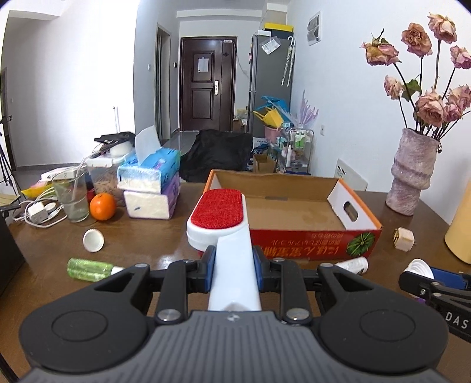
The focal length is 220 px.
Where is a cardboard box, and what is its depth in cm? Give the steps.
Location: (264, 165)
Edge pixels: (253, 163), (275, 163)
Apparent size = 275 - 253 = 22 px
Actual size ≈ 23.9 cm
Distance from the camera = focal length · actual size / apparent size = 220 · 23.9 / 22 = 239.0 cm
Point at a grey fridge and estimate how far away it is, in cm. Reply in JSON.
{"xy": [267, 68], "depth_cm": 257.4}
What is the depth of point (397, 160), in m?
0.494
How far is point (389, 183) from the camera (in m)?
0.911
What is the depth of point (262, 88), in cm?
271.6
